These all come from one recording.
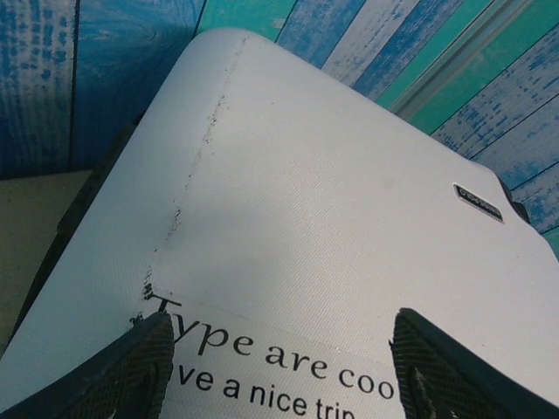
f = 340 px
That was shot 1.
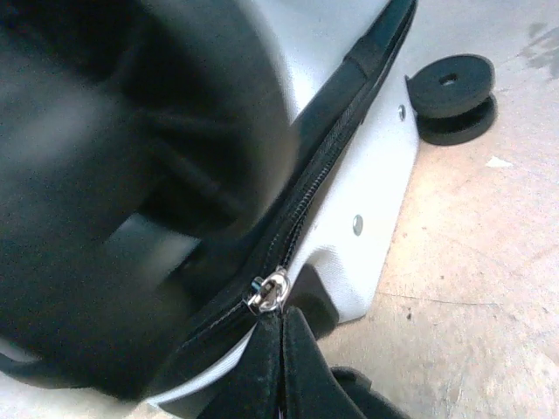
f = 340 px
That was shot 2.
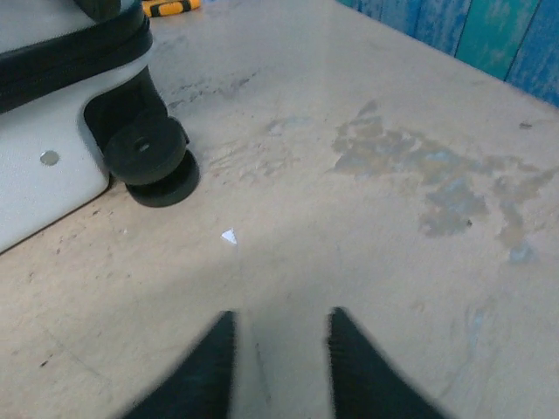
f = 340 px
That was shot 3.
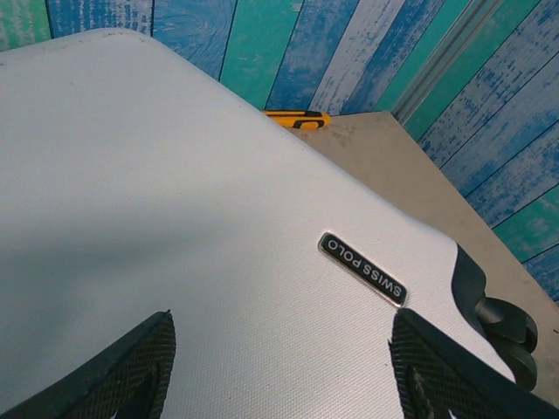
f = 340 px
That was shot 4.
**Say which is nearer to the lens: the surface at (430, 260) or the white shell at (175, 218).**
The white shell at (175, 218) is closest.

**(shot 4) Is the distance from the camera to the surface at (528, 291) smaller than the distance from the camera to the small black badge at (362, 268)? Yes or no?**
no

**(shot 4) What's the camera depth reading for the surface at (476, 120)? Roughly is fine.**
66 centimetres from the camera.

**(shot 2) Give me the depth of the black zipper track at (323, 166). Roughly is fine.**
12 centimetres or so.

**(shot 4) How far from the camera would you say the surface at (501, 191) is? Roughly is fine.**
About 65 centimetres.

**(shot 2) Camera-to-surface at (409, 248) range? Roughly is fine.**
Looks like 21 centimetres.

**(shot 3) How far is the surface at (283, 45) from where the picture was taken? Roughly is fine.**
About 44 centimetres.

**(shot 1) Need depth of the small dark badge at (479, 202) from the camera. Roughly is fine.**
Maybe 28 centimetres.

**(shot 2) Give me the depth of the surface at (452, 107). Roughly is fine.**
Depth: 22 centimetres.

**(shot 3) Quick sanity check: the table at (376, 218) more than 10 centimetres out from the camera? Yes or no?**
yes

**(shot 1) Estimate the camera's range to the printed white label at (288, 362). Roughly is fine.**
I'd say 13 centimetres.

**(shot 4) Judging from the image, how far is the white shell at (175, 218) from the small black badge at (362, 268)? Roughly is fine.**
Approximately 10 centimetres.

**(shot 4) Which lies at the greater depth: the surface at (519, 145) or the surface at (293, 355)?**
Looks like the surface at (519, 145).

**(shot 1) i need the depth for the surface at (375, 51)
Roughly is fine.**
Depth: 47 centimetres.

